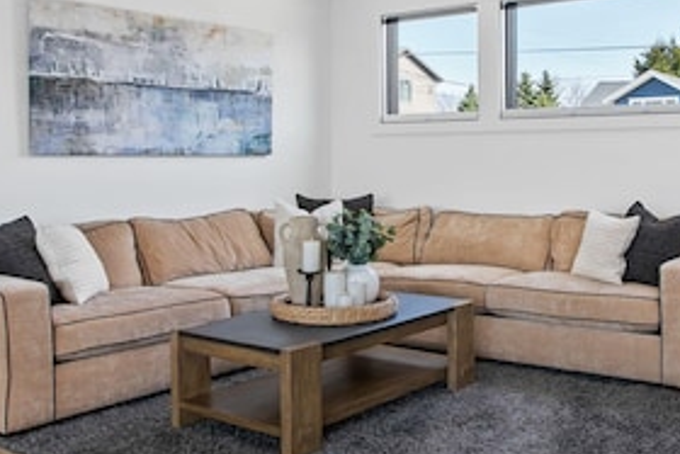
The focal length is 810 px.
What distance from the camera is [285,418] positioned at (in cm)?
293

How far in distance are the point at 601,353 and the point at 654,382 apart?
28 centimetres

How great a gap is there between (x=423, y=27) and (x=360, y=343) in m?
3.24

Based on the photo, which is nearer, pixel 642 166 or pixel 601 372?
pixel 601 372

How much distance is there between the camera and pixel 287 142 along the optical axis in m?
5.87

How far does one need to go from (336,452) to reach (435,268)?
6.75 ft

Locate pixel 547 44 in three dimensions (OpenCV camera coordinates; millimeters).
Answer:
(1370, -1199, 5160)

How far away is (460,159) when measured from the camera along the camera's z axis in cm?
550

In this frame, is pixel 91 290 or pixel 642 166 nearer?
pixel 91 290

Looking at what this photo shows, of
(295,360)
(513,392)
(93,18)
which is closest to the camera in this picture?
(295,360)

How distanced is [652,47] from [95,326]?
3446 millimetres

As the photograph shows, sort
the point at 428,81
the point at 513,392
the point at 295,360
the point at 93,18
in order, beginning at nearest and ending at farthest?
1. the point at 295,360
2. the point at 513,392
3. the point at 93,18
4. the point at 428,81

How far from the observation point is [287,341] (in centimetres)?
312

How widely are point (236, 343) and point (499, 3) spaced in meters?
3.21

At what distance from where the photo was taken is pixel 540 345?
4.12 metres

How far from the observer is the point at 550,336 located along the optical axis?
407 cm

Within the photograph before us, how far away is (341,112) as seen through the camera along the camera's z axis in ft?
20.2

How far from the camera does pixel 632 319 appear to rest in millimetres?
3796

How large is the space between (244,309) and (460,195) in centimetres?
194

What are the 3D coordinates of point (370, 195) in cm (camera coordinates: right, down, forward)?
(23, -23, 581)

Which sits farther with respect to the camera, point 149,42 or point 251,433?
point 149,42

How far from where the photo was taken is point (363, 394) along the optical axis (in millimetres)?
3340

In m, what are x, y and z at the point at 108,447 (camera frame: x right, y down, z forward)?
(-0.85, 0.82, 3.19)
